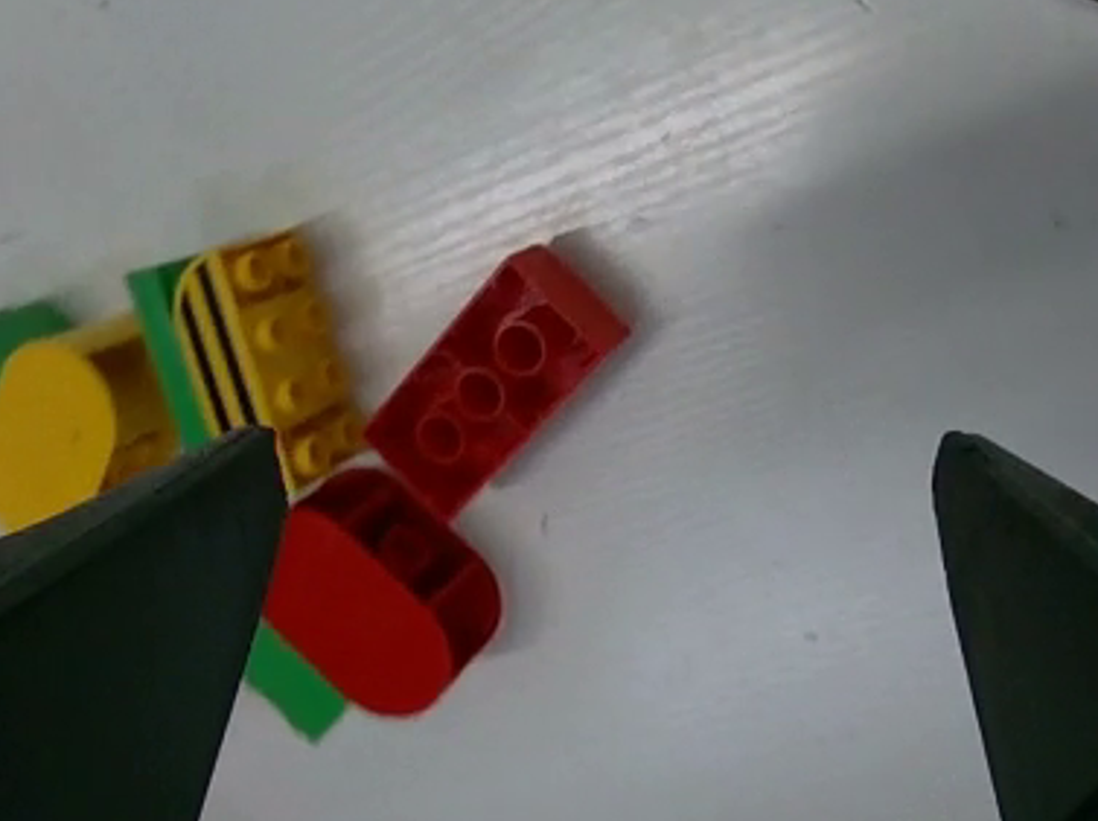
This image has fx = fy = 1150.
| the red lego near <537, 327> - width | 31 millimeters |
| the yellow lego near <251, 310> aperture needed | 35 millimeters |
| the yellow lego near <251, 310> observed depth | 275 millimeters |
